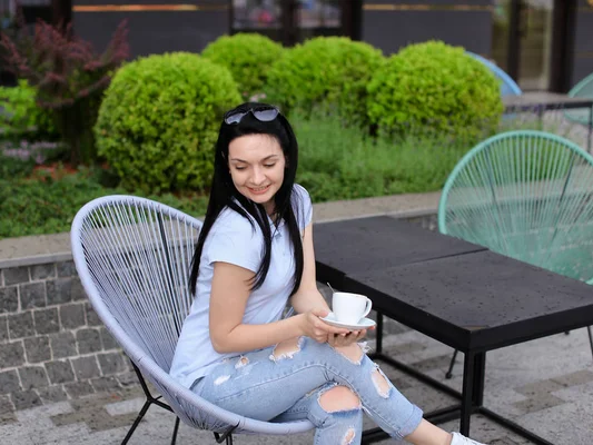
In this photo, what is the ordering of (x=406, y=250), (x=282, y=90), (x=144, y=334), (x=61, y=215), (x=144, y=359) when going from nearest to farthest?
(x=144, y=359) < (x=144, y=334) < (x=406, y=250) < (x=61, y=215) < (x=282, y=90)

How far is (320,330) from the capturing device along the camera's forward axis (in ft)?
7.90

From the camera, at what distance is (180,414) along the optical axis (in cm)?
259

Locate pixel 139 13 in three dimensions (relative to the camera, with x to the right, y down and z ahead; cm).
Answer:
(-169, -225, 949)

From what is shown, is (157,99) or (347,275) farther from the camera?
(157,99)

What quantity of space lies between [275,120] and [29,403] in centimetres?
186

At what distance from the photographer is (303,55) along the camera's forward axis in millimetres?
6837

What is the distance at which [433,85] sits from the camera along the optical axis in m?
6.04

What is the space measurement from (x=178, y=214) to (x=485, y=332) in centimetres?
126

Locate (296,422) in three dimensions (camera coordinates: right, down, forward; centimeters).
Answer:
(0, 58, 254)

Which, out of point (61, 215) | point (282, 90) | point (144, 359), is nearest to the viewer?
point (144, 359)

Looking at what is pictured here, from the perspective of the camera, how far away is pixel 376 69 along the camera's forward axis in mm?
6697

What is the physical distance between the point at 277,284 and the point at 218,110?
2776 millimetres

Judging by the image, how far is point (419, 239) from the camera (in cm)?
357

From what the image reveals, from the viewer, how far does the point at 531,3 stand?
1328 centimetres

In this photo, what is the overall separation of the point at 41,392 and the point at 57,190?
5.40ft

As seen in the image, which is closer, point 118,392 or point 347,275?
point 347,275

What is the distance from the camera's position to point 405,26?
37.1 feet

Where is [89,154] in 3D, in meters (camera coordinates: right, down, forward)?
(-1.44, -0.48, 6.11)

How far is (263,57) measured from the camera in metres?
7.63

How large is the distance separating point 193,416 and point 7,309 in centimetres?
151

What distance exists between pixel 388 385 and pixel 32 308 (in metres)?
1.84

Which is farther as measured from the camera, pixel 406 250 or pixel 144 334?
pixel 406 250
